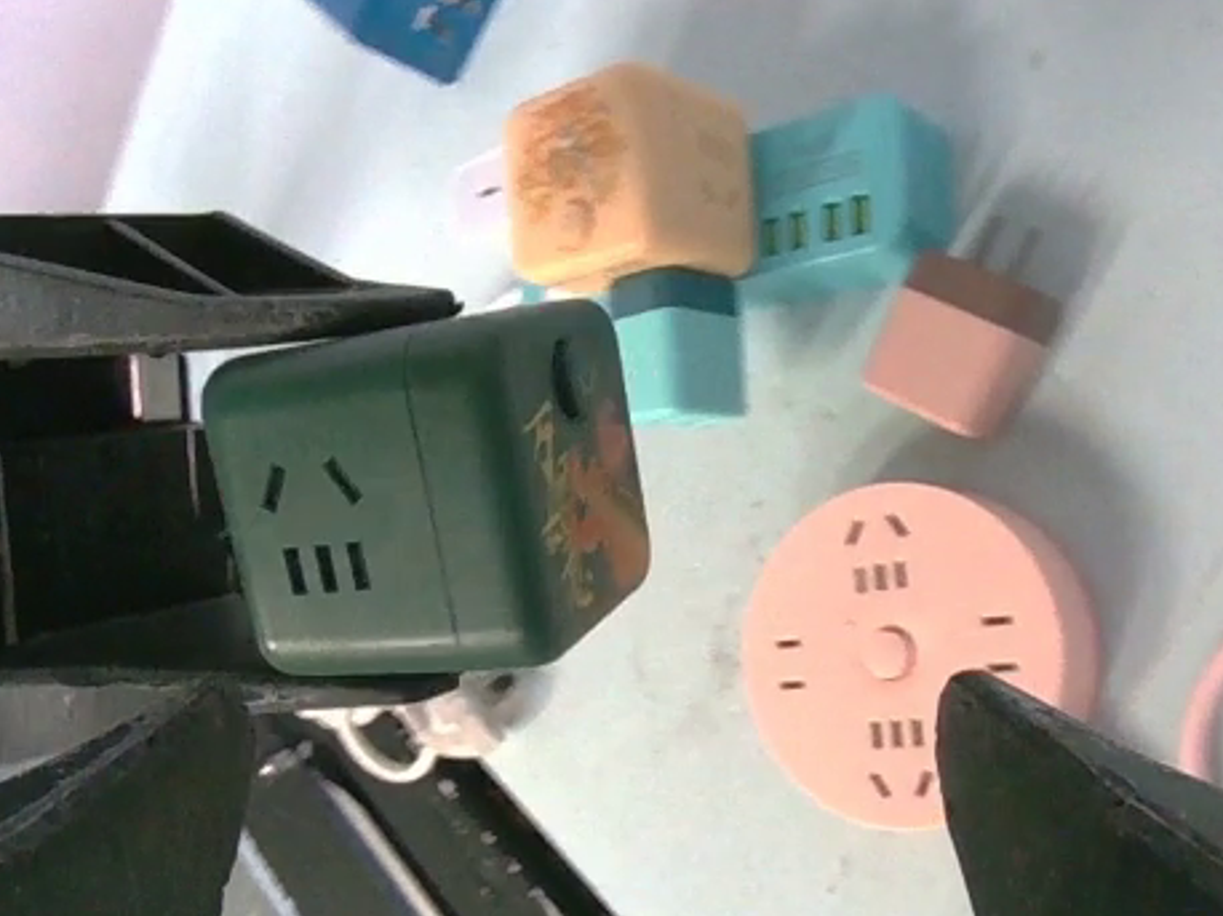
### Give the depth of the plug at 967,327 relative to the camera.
12.8 in

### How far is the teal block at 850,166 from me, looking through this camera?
13.7 in

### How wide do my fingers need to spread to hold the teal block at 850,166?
2.4 in

